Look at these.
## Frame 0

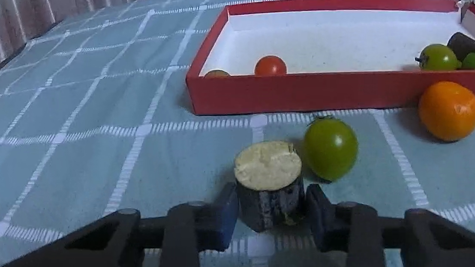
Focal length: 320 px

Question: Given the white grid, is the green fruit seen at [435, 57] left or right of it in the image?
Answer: Right.

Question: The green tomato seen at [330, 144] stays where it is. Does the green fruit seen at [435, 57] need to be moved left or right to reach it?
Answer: Left.

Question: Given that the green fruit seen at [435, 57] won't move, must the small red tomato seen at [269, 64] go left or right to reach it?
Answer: Right.

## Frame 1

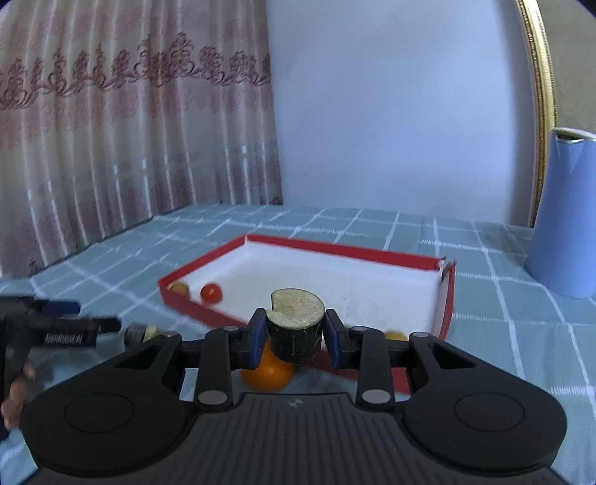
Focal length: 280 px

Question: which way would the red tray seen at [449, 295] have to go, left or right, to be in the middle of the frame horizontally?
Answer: Left.

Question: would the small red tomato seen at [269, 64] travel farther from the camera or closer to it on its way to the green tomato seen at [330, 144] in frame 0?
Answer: Closer.

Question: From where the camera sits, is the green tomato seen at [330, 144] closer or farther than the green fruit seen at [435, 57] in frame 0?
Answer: Closer.

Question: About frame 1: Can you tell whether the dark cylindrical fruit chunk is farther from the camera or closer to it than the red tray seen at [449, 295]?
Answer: Closer.

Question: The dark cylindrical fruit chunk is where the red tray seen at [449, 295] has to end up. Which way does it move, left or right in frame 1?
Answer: Left.

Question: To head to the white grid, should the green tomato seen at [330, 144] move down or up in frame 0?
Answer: Down.

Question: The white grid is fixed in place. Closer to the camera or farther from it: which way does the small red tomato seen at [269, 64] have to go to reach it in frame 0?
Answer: Closer.

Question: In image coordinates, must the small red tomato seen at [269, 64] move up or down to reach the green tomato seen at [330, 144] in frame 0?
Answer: Down.

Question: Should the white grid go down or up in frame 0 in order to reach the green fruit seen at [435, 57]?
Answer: Up.

